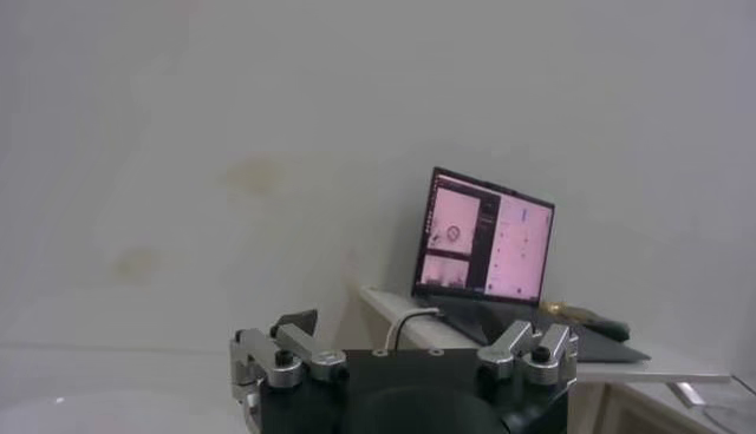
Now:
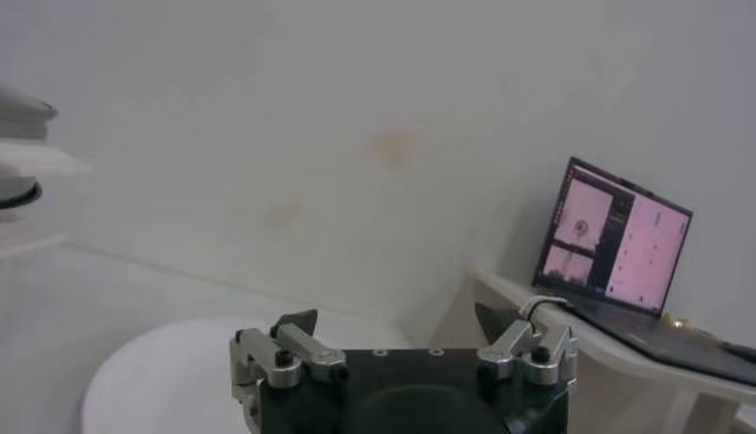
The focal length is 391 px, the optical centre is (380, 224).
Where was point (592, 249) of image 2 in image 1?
[466, 252]
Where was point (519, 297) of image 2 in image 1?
[393, 314]
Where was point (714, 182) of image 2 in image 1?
[572, 173]
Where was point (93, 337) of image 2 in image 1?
out of view
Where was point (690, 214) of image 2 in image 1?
[552, 206]
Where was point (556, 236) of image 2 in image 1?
[430, 245]
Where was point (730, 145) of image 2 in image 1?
[581, 140]
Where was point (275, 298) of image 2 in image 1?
[138, 353]
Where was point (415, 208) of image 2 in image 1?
[286, 234]
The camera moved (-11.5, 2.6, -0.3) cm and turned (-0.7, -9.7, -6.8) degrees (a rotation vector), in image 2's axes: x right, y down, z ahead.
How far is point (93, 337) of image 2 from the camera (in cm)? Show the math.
Match in image 1: out of view, so can't triangulate
Depth by eye ≈ 41.0 cm
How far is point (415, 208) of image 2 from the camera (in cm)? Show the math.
Match in image 1: (286, 234)
Lens distortion: small
Without the rotation = (286, 234) rotated by (0.7, 9.7, 6.8) degrees = (354, 222)
Disparity in x = 354 - 415 = -61 px
Pixels from centre = 354 - 380 = -26 px
Depth = (focal length · move right - pixels from centre · move ahead) / disparity = (391 · (-11.5) - (-26) · (-0.3)) / (-61) = (-4496.5 - 7.8) / (-61) = -4504.3 / (-61) = 73.8 cm
